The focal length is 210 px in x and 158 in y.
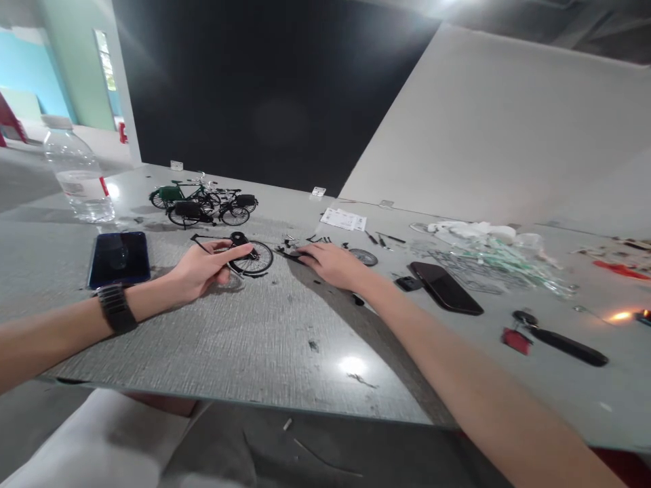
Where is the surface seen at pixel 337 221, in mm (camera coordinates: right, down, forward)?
(28, -89, 664)

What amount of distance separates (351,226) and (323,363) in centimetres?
48.7

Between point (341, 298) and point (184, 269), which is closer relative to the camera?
point (184, 269)

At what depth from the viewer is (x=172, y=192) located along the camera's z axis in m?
0.384

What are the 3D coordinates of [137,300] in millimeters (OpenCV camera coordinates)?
(-199, 82, 182)

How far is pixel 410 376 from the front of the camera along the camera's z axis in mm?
302

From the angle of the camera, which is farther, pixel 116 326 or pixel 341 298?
pixel 341 298

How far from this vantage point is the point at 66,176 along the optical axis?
253 millimetres

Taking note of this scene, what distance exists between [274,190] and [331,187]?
8.83 inches

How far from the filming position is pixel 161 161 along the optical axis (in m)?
0.646

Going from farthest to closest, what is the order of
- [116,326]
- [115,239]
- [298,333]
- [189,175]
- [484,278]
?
[189,175], [484,278], [115,239], [298,333], [116,326]

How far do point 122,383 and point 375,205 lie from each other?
95.4 centimetres

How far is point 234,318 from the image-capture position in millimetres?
262

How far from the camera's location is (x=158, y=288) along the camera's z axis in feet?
0.643

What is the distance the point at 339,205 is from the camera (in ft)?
2.676

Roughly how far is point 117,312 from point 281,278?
0.239m

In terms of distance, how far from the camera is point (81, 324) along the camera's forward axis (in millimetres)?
141

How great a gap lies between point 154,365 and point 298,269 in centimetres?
27.3

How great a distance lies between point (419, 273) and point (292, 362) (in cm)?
37.5

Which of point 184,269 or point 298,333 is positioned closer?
point 184,269

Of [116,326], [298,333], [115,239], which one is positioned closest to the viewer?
[116,326]

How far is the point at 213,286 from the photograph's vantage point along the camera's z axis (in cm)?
29.0

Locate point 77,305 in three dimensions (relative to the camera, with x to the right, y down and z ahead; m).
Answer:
(-0.230, 0.079, 0.142)
